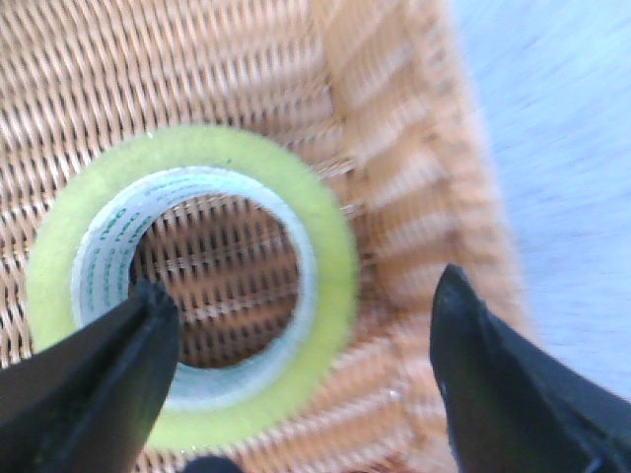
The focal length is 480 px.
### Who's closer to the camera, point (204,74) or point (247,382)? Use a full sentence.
In the depth comparison of point (204,74) and point (247,382), the closer one is point (247,382).

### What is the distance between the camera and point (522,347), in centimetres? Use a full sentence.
The image puts point (522,347) at a depth of 8.5 cm.

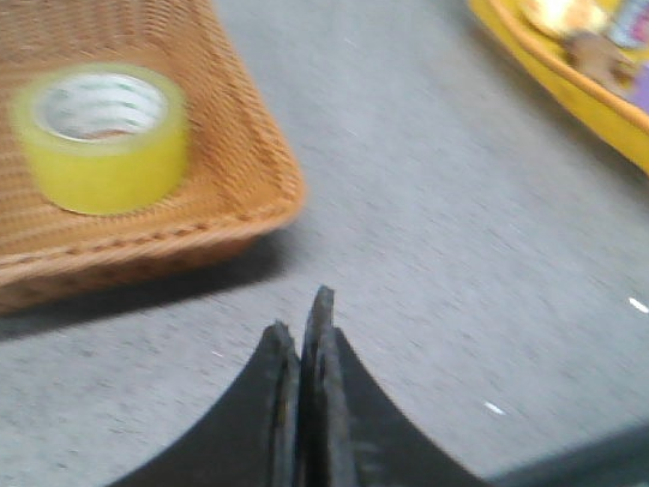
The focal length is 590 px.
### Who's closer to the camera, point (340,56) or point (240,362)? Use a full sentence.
In the depth comparison of point (340,56) and point (240,362), the closer one is point (240,362).

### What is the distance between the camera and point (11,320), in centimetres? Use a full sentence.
The image puts point (11,320) at a depth of 34.8 cm.

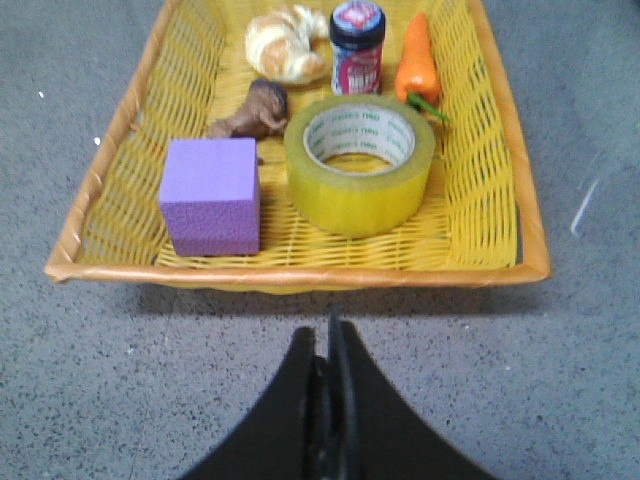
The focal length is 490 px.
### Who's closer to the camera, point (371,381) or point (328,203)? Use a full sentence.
In the depth comparison of point (371,381) and point (328,203), the closer one is point (371,381).

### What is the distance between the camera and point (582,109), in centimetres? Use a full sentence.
The image puts point (582,109) at a depth of 46.3 cm.

